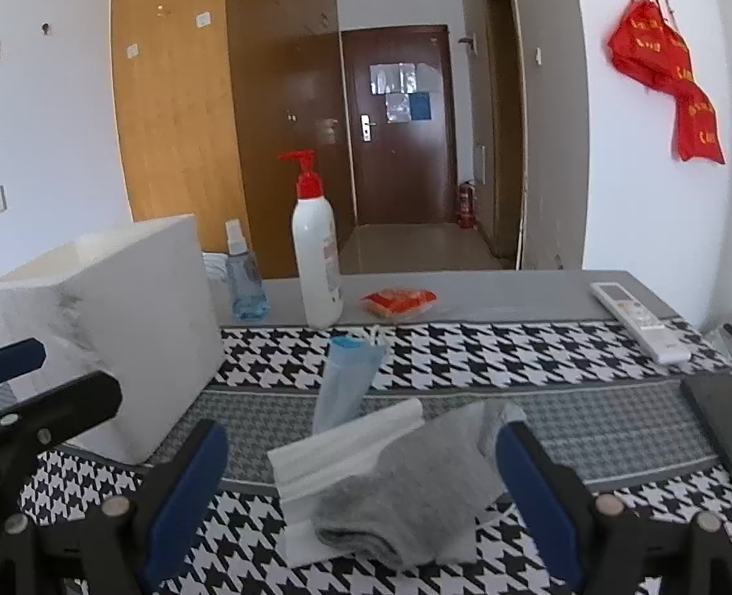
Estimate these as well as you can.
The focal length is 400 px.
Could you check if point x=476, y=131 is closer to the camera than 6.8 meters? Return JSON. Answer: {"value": true}
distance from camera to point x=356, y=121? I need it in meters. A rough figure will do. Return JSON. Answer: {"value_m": 3.56}
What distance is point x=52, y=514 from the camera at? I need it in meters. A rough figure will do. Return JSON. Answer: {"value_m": 0.20}
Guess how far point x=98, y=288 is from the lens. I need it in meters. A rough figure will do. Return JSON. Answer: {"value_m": 0.22}
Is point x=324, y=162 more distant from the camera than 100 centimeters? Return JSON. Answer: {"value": true}
